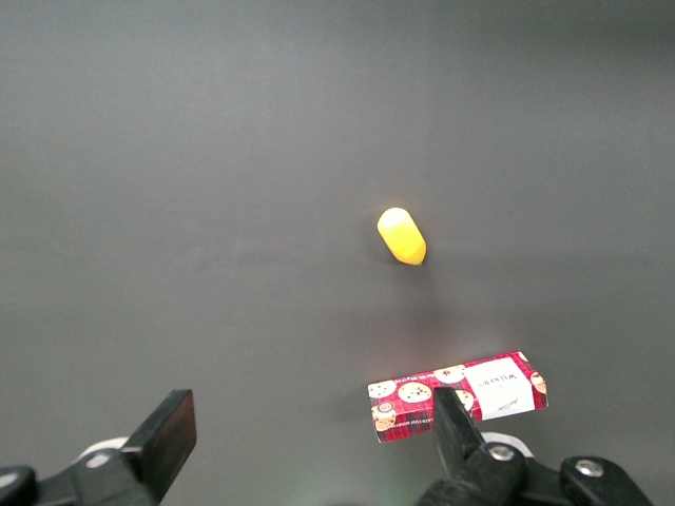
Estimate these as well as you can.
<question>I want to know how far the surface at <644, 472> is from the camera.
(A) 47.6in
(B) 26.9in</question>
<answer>(B)</answer>
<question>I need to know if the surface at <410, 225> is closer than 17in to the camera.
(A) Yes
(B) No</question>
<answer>(B)</answer>
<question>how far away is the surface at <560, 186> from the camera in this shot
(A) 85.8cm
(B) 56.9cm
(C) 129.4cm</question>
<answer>(B)</answer>
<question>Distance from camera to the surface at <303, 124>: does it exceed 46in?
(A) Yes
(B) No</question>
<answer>(B)</answer>
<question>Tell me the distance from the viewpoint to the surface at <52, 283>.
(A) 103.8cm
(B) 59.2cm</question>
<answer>(B)</answer>
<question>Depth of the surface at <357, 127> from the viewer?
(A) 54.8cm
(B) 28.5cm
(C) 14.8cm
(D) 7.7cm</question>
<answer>(A)</answer>
